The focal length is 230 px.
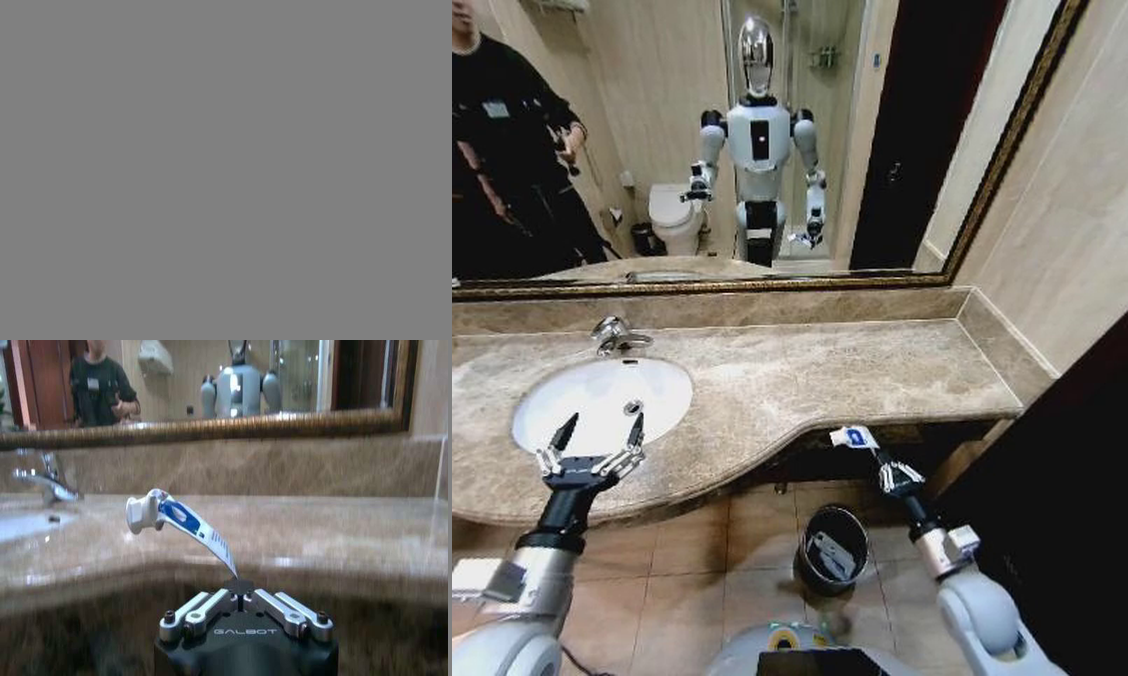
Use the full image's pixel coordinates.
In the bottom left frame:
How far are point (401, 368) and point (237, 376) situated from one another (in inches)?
38.17

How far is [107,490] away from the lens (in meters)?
0.803

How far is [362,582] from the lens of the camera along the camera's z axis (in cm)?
28.8

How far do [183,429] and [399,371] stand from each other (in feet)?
1.913

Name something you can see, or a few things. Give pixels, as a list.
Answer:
- tube (175, 517)

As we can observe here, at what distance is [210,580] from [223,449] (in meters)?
0.454

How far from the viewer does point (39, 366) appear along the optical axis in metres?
2.143

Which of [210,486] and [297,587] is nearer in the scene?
[297,587]

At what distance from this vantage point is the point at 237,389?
1361 millimetres

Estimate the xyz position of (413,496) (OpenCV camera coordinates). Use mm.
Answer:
(504, -33, 606)

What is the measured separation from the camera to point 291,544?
360 mm

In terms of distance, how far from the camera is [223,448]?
695 mm

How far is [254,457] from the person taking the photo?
0.679 metres

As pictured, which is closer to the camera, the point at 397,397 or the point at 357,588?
the point at 357,588

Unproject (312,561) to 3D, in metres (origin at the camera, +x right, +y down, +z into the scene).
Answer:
(0.118, 0.051, 0.310)

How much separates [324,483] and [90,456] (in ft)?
2.547

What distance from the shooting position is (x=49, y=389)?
2.146 meters
